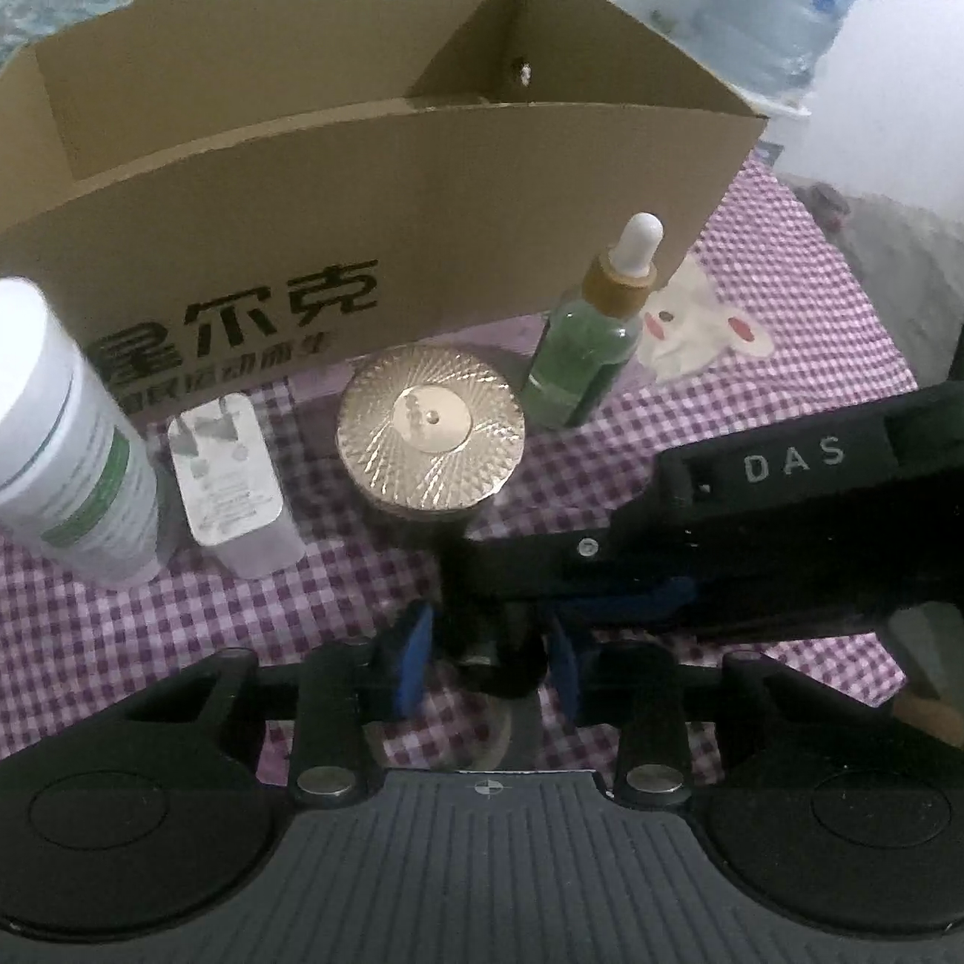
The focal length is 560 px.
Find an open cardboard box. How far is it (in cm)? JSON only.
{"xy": [342, 186], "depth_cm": 12.8}
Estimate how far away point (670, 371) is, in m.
0.234
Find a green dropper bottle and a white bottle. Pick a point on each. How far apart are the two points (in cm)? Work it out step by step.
Green dropper bottle: pixel (598, 334), depth: about 16.3 cm
White bottle: pixel (23, 431), depth: about 8.1 cm
Gap in the image plane: about 13.1 cm
Depth gap = 16.3 - 8.1 = 8.2 cm
Distance = sqrt(gap in the image plane^2 + depth gap^2) = sqrt(13.1^2 + 8.2^2) = 15.5 cm
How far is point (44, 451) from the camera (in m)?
0.090
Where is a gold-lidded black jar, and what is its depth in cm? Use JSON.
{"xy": [431, 446], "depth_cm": 15.4}
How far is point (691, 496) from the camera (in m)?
0.100
